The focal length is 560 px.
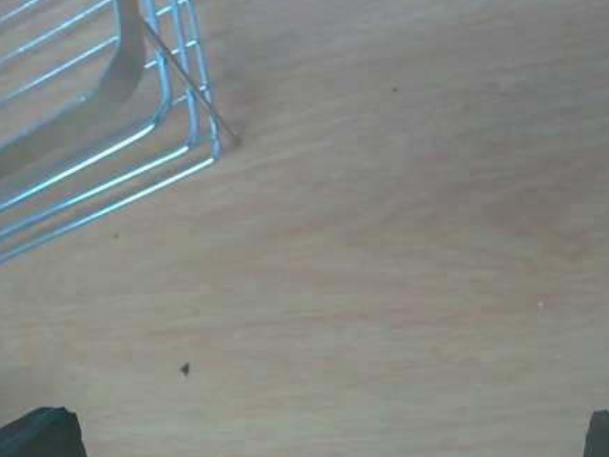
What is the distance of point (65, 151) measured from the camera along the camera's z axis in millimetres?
349

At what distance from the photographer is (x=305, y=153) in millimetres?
281

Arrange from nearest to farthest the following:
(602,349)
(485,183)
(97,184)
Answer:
(602,349), (485,183), (97,184)

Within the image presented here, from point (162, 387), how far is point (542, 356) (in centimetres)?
18.2

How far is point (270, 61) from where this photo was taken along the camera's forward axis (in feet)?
0.99

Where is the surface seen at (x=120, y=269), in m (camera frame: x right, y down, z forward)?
(-0.102, 0.023, 0.311)

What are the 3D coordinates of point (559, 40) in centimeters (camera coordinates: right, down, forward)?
(11.4, -8.4, 24.3)

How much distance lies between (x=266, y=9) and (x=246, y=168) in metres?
0.09

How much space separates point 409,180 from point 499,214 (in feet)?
0.14

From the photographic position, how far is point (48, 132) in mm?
198

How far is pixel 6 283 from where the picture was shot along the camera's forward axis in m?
0.34

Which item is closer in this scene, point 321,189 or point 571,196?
point 571,196

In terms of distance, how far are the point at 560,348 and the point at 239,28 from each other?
23.6 centimetres

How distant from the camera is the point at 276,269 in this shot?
272mm

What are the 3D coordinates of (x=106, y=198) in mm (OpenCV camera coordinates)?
(-115, -17, 327)

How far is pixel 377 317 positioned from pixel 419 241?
3.9 cm

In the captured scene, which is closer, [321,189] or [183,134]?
[321,189]

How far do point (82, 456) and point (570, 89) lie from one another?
9.10 inches

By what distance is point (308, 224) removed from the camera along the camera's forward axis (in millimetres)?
271

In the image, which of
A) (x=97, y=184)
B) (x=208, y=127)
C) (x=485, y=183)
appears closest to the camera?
(x=485, y=183)

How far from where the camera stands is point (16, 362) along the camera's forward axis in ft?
1.07

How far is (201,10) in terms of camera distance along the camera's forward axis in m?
0.33

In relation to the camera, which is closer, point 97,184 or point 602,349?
point 602,349
